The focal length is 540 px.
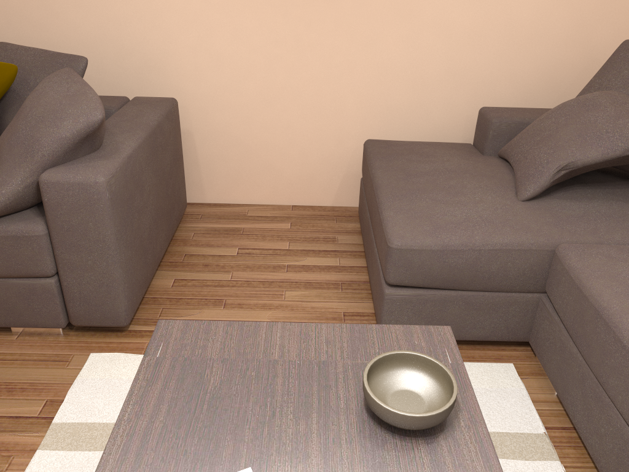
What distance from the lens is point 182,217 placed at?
3.45 metres

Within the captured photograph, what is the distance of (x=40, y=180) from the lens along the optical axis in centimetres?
203

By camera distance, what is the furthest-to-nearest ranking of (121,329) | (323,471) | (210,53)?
(210,53) → (121,329) → (323,471)

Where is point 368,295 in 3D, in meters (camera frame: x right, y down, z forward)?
(0.27, 0.30, 2.73)

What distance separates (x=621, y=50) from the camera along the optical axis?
2.75 m

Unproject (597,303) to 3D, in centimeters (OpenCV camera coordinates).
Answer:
(93, 22, 179)

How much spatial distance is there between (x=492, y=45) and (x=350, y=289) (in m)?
1.68

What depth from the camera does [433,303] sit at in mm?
2256

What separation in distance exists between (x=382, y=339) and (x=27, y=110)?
170 centimetres

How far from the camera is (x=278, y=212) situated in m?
3.56

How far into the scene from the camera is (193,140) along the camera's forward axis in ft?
11.3

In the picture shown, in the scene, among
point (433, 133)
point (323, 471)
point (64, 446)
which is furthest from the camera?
point (433, 133)

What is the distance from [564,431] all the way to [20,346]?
2200 millimetres

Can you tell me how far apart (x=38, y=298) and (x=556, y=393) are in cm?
214

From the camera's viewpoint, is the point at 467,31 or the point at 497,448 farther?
the point at 467,31

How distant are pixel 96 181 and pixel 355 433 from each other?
1.37 m

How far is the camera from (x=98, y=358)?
2252 millimetres

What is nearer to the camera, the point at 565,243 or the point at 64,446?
the point at 64,446

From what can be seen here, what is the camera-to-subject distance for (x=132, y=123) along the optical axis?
2633mm

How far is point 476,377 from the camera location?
2215 millimetres

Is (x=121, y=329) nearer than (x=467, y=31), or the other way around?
(x=121, y=329)

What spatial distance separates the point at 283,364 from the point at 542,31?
2684mm

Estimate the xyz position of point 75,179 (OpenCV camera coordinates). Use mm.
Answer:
(-890, -210, 2031)
